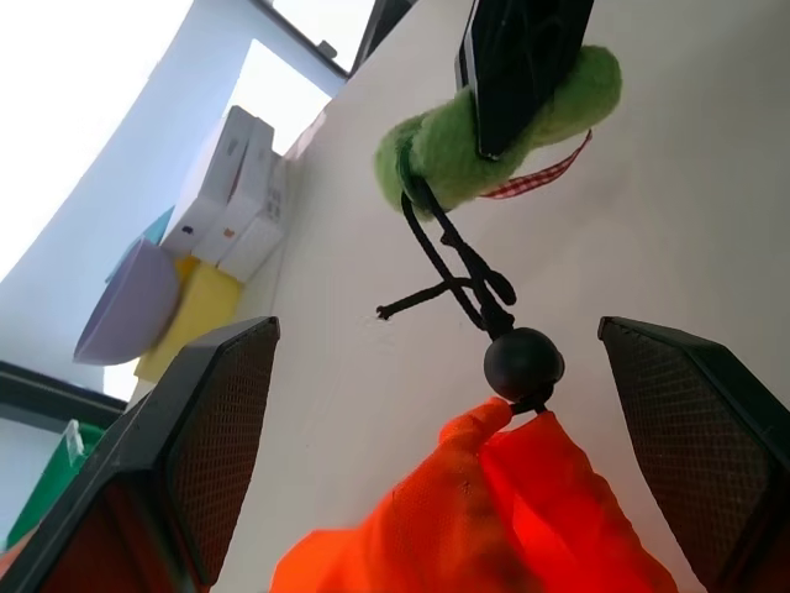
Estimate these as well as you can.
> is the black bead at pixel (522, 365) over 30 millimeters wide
No
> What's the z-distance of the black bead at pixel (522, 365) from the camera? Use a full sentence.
The depth of the black bead at pixel (522, 365) is 0.12 meters.
